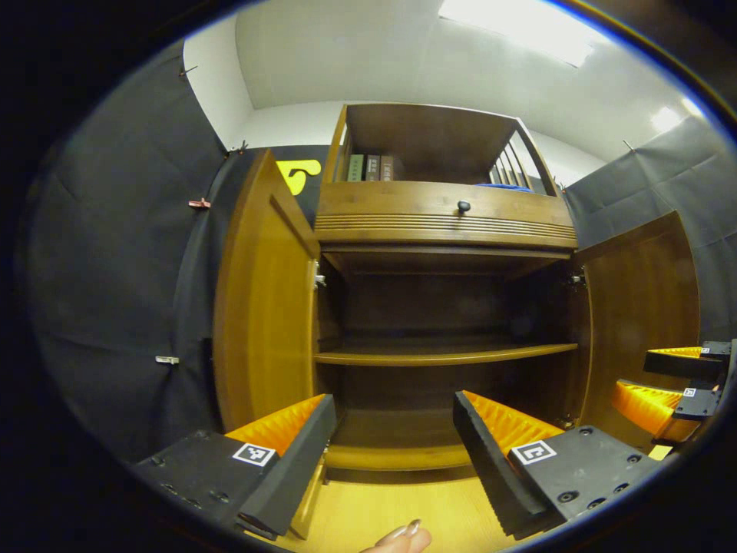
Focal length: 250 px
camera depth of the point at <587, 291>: 34.6 cm
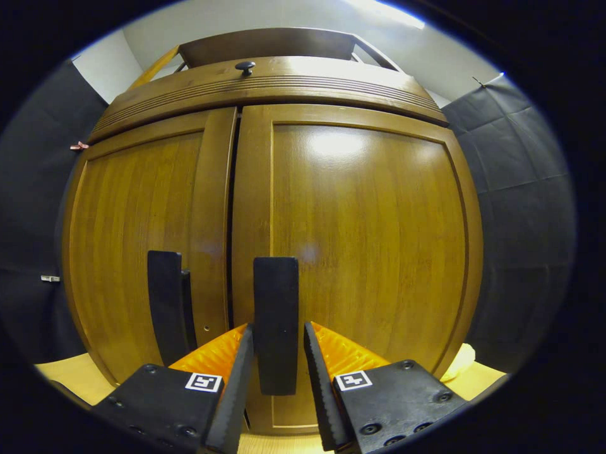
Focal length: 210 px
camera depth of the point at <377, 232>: 17.0 cm
